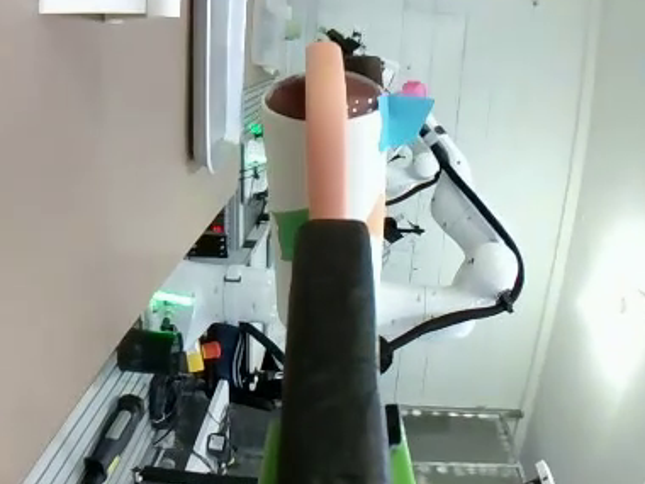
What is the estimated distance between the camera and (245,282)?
3.792 ft

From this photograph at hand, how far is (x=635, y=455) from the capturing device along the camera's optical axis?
8.990ft

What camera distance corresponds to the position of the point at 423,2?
3.653m

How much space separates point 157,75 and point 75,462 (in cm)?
56.8

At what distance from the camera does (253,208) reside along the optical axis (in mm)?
2493

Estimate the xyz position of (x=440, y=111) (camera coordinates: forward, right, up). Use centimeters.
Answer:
(384.9, 76.0, 83.6)

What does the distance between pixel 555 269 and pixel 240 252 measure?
2638 mm

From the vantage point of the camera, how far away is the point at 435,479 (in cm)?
380.9

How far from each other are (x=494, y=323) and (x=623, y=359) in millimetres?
1320

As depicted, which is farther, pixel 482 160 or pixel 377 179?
pixel 482 160

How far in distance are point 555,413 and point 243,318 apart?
335.5cm

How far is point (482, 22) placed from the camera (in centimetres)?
366.7

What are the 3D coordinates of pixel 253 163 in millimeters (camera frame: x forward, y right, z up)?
(2273, -254, 291)

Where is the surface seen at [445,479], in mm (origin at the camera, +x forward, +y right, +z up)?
(3820, 828, -1561)

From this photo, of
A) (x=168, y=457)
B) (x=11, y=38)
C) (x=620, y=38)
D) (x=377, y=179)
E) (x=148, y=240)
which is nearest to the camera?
(x=377, y=179)

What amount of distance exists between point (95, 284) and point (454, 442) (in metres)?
4.088

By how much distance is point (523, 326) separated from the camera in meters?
4.287

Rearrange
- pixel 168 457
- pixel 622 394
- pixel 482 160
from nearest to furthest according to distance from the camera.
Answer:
pixel 168 457 < pixel 622 394 < pixel 482 160

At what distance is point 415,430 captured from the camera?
4.318 m

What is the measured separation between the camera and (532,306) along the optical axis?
13.893 feet

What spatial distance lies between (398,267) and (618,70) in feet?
6.221

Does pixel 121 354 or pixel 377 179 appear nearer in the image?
pixel 377 179

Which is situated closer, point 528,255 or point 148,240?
point 148,240
